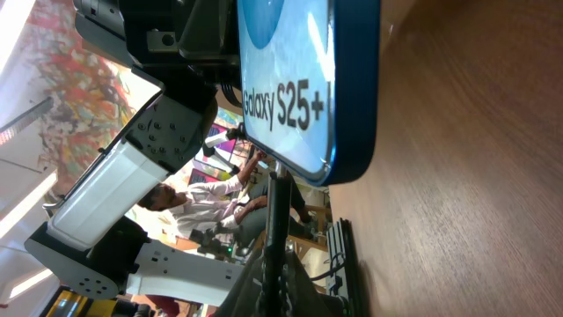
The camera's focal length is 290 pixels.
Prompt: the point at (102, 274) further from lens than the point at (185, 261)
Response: nope

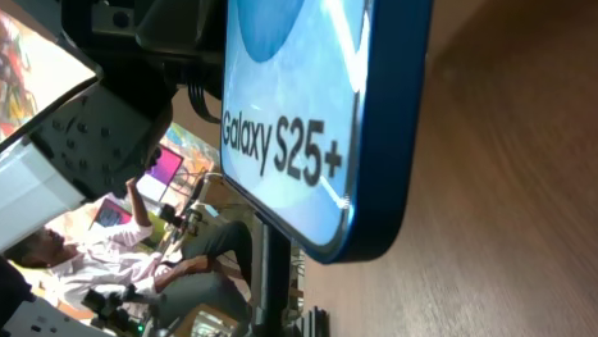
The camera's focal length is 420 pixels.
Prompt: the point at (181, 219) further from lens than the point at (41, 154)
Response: yep

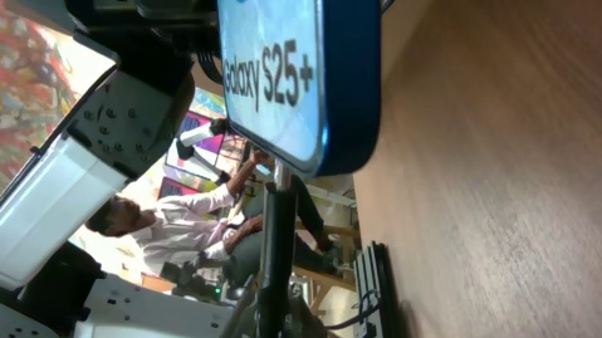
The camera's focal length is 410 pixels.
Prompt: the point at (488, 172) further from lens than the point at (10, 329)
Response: yep

